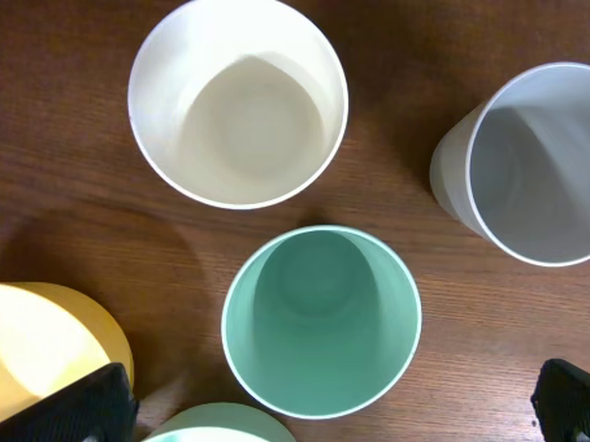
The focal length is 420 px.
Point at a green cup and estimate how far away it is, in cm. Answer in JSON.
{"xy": [321, 312], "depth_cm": 24.6}
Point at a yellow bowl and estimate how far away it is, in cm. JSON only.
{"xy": [18, 337], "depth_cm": 23.6}
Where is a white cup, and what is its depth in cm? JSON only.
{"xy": [238, 102], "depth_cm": 22.7}
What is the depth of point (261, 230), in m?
0.241
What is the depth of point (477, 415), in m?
0.264
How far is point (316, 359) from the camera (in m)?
0.209
